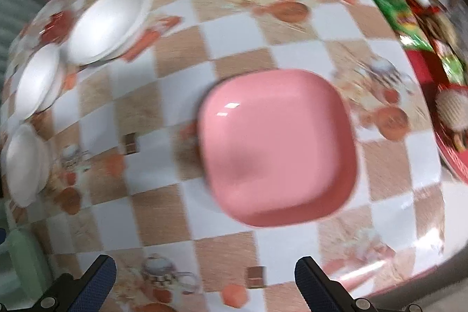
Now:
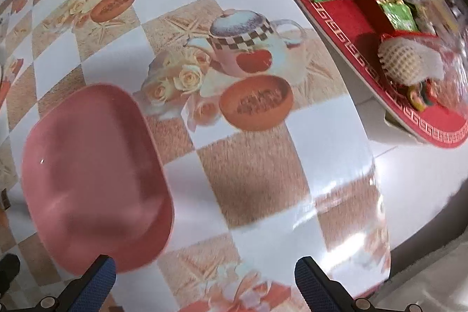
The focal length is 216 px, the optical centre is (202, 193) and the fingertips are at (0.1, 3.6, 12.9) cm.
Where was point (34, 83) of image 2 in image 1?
[203, 43]
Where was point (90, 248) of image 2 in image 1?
[263, 204]
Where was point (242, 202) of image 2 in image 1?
[380, 184]
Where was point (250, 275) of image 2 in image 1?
[375, 238]
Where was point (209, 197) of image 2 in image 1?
[364, 176]
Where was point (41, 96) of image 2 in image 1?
[216, 57]
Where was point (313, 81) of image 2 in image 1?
[418, 118]
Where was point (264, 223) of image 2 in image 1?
[388, 201]
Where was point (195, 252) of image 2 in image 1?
[346, 216]
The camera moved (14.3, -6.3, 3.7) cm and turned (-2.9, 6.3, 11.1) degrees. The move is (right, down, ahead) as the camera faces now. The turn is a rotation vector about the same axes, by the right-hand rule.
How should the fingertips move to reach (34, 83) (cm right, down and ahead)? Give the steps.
In image 1: (203, 43)
Lens distortion: too large to triangulate
Depth ≈ 17.6 cm
Right of the camera ≈ -20.4 cm
Down from the camera ≈ -13.3 cm
Offset = (right, down, depth) − fingertips = (-20.4, -13.3, 17.6) − (0.1, 3.6, 12.9) = (-20.5, -16.9, 4.7) cm
Between the fingers? no
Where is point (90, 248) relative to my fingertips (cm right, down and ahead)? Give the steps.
In image 1: (263, 204)
Lens distortion: too large to triangulate
Depth ≈ 19.0 cm
Right of the camera ≈ -11.2 cm
Down from the camera ≈ 5.6 cm
Offset = (right, down, depth) − fingertips = (-11.2, 5.6, 19.0) − (0.1, 3.6, 12.9) = (-11.3, 2.0, 6.1) cm
Between the fingers? no
